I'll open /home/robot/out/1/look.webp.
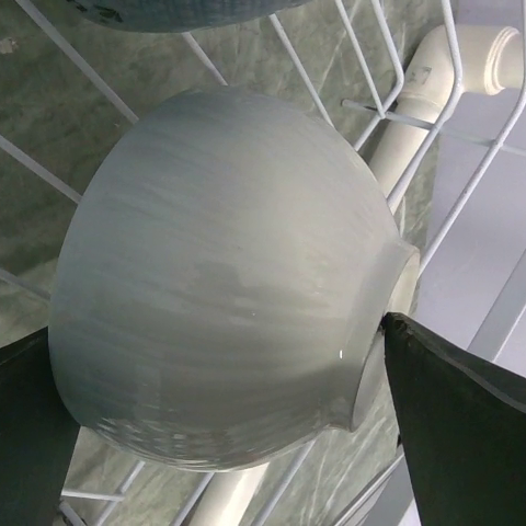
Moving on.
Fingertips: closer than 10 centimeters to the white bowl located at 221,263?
Yep.

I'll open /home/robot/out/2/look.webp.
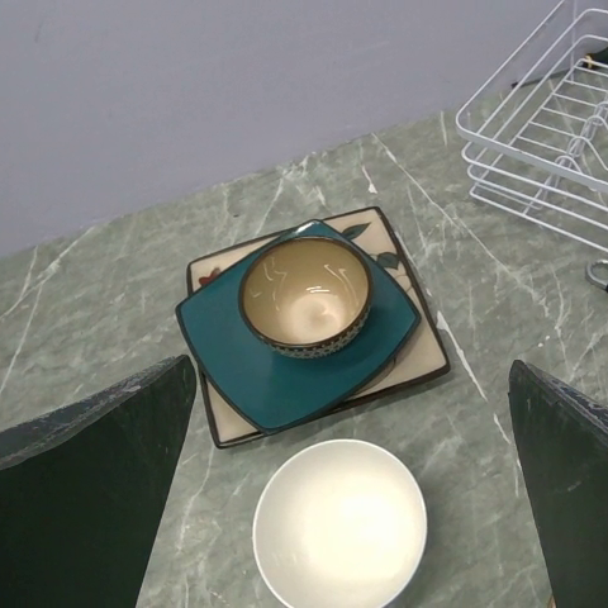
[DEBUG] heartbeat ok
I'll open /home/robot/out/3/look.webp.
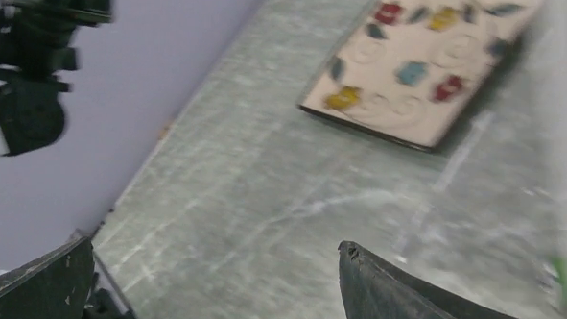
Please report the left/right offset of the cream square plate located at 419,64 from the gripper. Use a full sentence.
The horizontal offset in the image from the tool tip to the cream square plate located at 419,64 is 22.9 centimeters to the right.

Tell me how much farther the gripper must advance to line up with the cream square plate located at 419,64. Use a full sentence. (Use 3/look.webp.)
Projected onto the approach axis, the distance from the fingertips to the cream square plate located at 419,64 comes to 35.3 centimeters.

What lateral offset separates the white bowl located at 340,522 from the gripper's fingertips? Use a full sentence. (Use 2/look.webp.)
Centering the tool tip on the white bowl located at 340,522 calls for a sideways translation of 1.8 centimeters to the left.

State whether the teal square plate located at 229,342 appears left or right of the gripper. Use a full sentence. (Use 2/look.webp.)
With the gripper as reference, the teal square plate located at 229,342 sits to the left.

